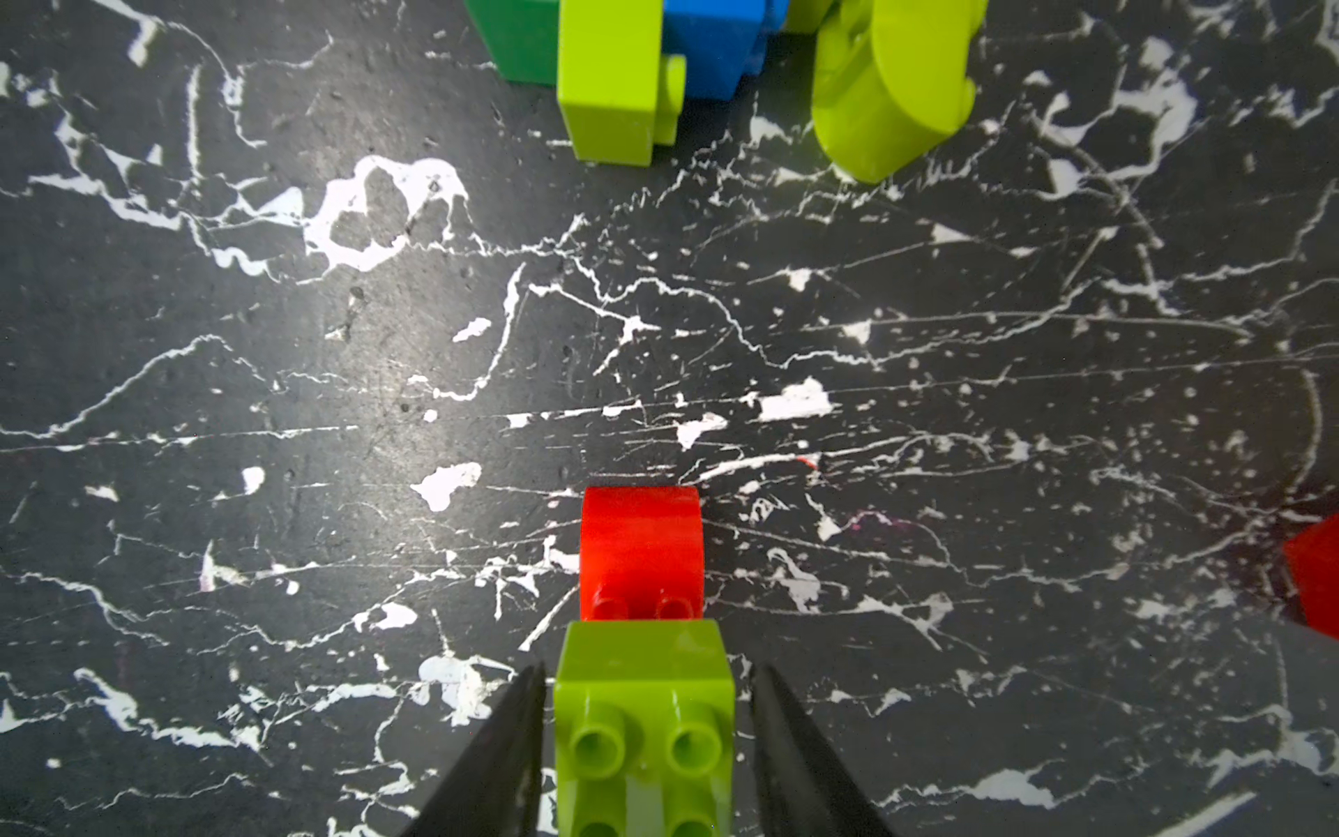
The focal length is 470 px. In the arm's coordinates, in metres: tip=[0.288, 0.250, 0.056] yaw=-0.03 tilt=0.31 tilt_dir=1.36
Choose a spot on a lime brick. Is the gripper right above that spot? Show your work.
Lime brick: pixel (644, 697)
Where the gripper would land: (653, 693)
Error right in the picture ~ -0.002 m
Error up in the picture ~ 0.011 m
Picture right, in the arm's axes = (cos(yaw), sin(yaw)) = (cos(-0.03), sin(-0.03)) = (1.000, -0.030)
Picture up, in the arm's axes = (-sin(yaw), cos(yaw)) = (0.030, 1.000)
Move = error right * picture right + error up * picture up = -0.002 * (1.000, -0.030) + 0.011 * (0.030, 1.000) = (-0.002, 0.011) m
New position = tip + move = (0.288, 0.250) + (-0.002, 0.011) = (0.286, 0.261) m
Distance to move = sqrt((-0.002)**2 + 0.011**2) = 0.011 m
Lined up (within 0.02 m)? 0.011 < 0.02, so yes
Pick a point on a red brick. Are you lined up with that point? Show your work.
Red brick: pixel (641, 552)
Where the gripper would land: (653, 693)
Error right in the picture ~ -0.002 m
Error up in the picture ~ 0.020 m
Picture right, in the arm's axes = (cos(yaw), sin(yaw)) = (cos(-0.03), sin(-0.03)) = (1.000, -0.030)
Picture up, in the arm's axes = (-sin(yaw), cos(yaw)) = (0.030, 1.000)
Move = error right * picture right + error up * picture up = -0.002 * (1.000, -0.030) + 0.020 * (0.030, 1.000) = (-0.001, 0.020) m
New position = tip + move = (0.288, 0.250) + (-0.001, 0.020) = (0.287, 0.270) m
Distance to move = sqrt((-0.001)**2 + 0.020**2) = 0.02002 m
Lined up (within 0.02 m)? 0.02002 >= 0.02, so no
